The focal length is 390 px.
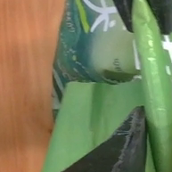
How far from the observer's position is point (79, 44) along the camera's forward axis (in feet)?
0.662

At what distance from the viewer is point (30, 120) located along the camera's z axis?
33.2 centimetres

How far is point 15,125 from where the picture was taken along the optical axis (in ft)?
1.091

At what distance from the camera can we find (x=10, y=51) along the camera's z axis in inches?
13.43

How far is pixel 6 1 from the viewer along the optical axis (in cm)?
34.7

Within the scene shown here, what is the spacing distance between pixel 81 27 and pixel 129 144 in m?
0.105

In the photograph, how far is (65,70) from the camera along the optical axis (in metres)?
0.220

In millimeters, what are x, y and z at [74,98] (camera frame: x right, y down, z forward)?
(-4, 6, 186)

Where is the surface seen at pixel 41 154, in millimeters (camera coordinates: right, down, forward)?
(-34, 55, 327)

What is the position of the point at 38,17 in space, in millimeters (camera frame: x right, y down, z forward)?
(-38, -59, 342)

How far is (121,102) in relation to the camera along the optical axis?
173 mm

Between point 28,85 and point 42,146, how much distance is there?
0.169 feet

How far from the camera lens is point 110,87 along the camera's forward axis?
179 mm

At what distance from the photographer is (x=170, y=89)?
12.9cm
